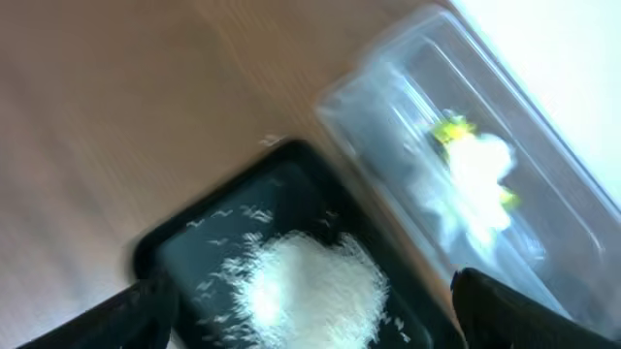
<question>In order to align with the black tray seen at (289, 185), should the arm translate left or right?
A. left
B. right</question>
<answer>A. left</answer>
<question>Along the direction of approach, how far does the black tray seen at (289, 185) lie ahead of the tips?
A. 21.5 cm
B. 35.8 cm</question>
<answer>A. 21.5 cm</answer>
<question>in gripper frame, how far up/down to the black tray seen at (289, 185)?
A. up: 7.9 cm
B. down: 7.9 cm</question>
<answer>B. down: 7.9 cm</answer>
